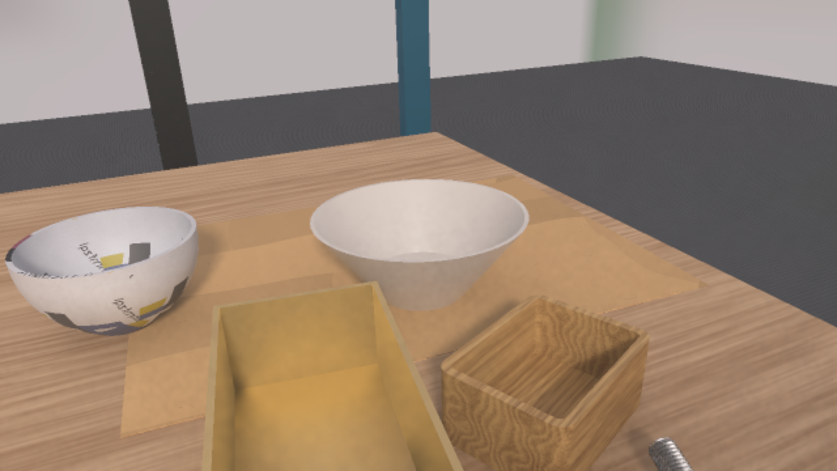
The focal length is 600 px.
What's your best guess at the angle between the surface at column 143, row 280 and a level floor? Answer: Approximately 83 deg.
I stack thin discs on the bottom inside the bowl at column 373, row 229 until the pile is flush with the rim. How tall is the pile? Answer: Approximately 36 mm.
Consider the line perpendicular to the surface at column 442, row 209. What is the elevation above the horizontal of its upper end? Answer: Approximately 36 deg.
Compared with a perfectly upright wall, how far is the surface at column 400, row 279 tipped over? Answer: Approximately 36 deg.
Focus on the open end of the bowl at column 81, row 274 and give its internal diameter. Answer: Approximately 81 mm.
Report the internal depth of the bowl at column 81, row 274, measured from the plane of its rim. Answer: Approximately 44 mm.
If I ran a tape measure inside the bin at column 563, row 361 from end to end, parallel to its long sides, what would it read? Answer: Approximately 64 mm.
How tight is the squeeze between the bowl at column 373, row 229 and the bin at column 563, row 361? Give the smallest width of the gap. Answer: Approximately 28 mm.
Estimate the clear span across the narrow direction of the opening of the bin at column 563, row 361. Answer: Approximately 46 mm.
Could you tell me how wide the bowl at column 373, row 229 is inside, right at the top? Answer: Approximately 111 mm.
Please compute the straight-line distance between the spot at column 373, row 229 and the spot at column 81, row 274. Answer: Approximately 161 mm.
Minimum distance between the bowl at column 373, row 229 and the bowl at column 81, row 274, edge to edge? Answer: Approximately 57 mm.
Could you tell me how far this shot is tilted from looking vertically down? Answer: Approximately 66 deg.
